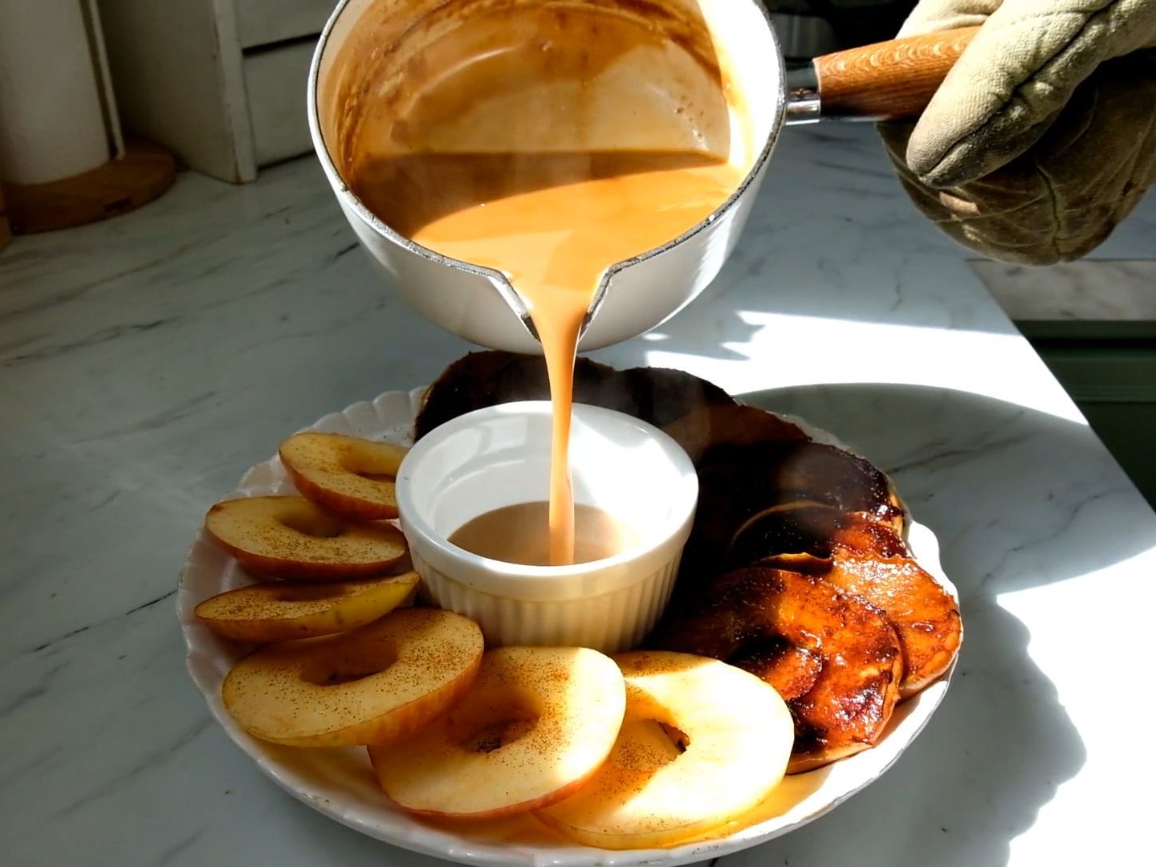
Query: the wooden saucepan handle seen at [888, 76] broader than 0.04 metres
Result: no
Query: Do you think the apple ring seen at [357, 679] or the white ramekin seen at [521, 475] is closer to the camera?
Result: the apple ring
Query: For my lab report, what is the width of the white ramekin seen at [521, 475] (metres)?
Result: 0.091 metres
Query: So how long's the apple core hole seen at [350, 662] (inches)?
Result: 1.1 inches
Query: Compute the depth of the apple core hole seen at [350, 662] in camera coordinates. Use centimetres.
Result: 47.5 centimetres
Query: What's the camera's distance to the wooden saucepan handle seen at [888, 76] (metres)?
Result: 0.499 metres
